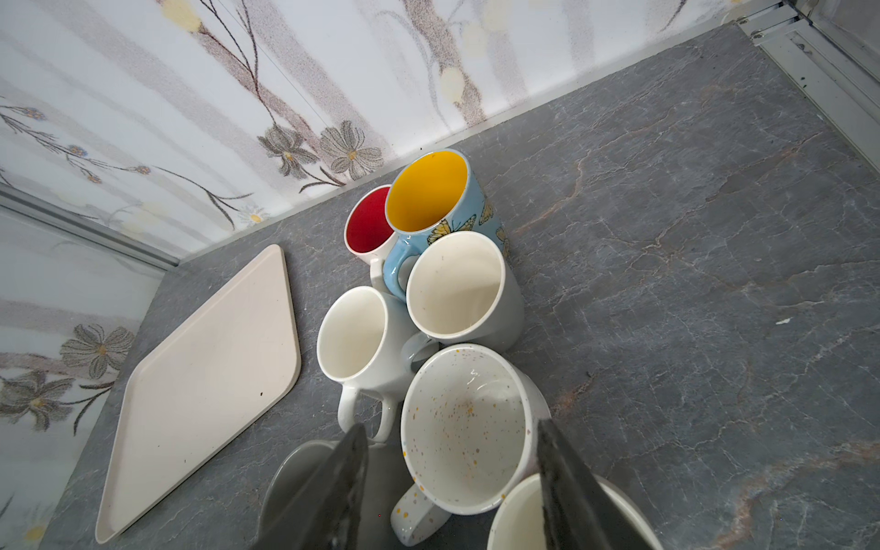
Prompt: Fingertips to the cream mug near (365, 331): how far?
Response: roughly 0.237 m

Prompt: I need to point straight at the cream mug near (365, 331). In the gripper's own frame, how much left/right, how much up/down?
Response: left 0.083 m; down 0.111 m

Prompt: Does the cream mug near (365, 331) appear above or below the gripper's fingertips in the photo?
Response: above

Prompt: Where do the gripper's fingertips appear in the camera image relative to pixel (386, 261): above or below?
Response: below

